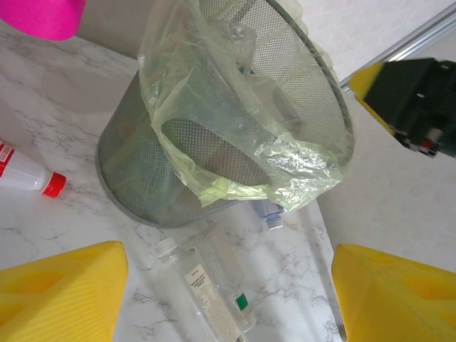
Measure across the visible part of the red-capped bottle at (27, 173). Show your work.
Actual size ~ 3.7 cm
Opposite edges: (18, 189), (34, 161)
Size in the image = sqrt((34 - 18)**2 + (189 - 161)**2) = 32 px
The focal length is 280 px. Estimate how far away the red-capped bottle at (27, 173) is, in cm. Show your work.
Depth = focal length * actual size / size in the image = 280 * 3.7 / 32 = 32.4 cm
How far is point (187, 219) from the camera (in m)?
0.405
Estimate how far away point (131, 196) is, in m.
0.373
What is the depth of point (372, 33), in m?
0.665
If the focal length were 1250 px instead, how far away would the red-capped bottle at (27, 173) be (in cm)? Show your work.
Depth = focal length * actual size / size in the image = 1250 * 3.7 / 32 = 144.5 cm
